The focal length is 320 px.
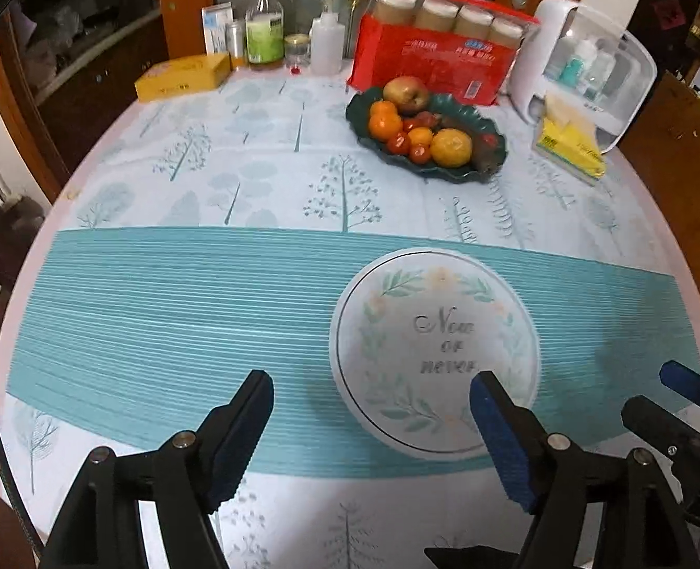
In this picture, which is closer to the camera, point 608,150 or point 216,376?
point 216,376

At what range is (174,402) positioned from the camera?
0.230m

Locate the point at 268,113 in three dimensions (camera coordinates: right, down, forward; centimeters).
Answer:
(-13.1, -26.9, 44.3)

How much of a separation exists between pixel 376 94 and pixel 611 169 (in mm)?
529

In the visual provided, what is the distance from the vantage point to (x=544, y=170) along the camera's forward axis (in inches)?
17.25

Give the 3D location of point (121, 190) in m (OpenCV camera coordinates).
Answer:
(-0.315, -0.131, 0.347)

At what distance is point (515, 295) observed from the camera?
30.9cm

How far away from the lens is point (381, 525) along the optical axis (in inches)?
7.70

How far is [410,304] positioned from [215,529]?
26.3 cm

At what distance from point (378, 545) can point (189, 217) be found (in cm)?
37.0

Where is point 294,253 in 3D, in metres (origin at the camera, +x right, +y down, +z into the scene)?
(-0.055, -0.031, 0.313)

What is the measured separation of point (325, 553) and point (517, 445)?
207 millimetres

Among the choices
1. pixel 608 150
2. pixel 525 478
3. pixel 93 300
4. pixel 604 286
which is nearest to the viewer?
pixel 525 478

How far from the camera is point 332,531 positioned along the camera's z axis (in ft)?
0.626

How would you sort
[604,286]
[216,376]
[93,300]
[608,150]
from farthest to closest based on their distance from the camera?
[608,150] > [604,286] > [93,300] > [216,376]

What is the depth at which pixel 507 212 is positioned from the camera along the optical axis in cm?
37.3

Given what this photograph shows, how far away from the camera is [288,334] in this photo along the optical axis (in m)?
0.271

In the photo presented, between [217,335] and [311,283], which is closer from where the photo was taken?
[217,335]

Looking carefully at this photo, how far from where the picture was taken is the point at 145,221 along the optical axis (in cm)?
32.2

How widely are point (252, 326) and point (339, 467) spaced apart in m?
0.140

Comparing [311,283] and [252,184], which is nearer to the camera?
[311,283]

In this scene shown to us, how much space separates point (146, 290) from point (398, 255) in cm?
26.0

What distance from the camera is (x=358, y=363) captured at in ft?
0.862
